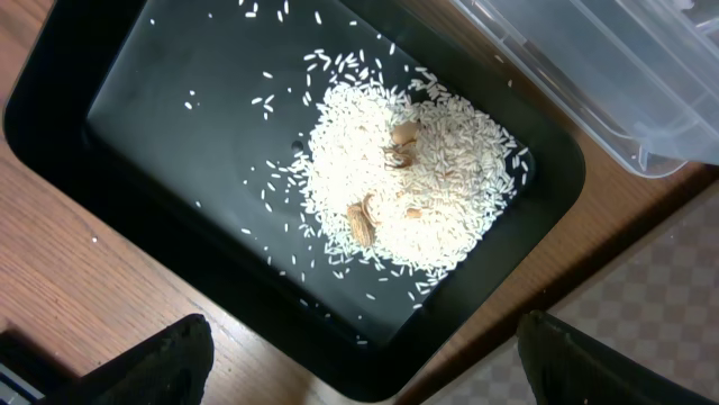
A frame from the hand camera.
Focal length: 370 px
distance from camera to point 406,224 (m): 0.226
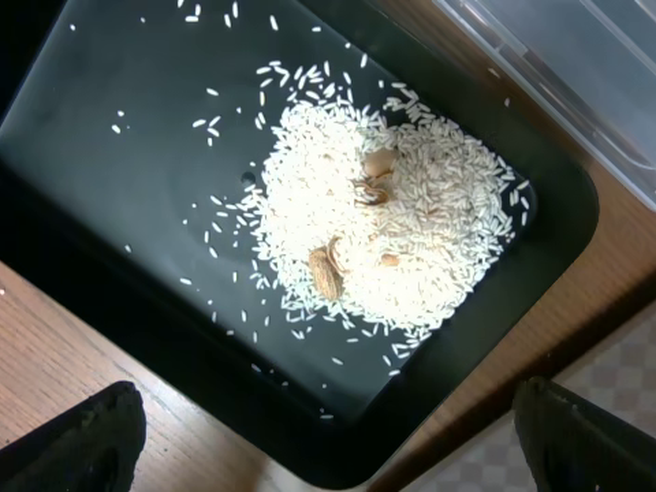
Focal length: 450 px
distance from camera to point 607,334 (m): 0.229
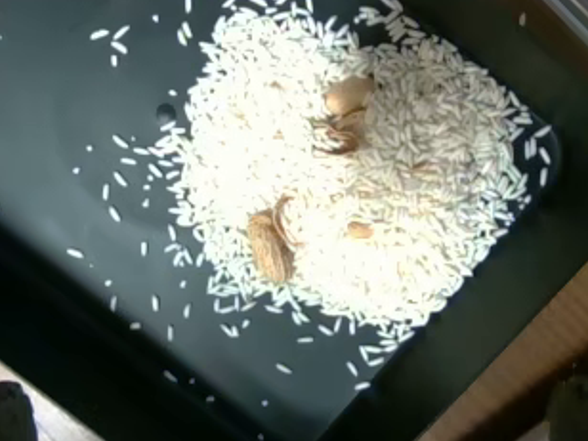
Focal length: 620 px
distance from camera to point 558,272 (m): 0.198
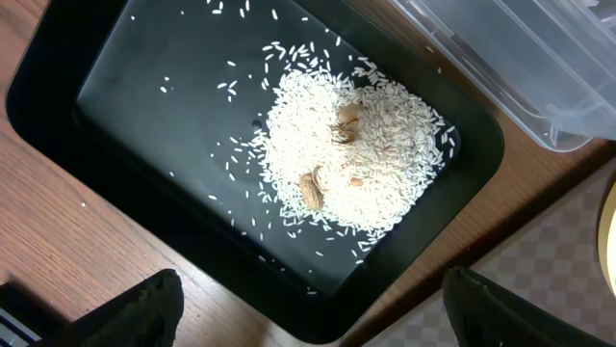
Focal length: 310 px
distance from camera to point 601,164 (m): 0.211
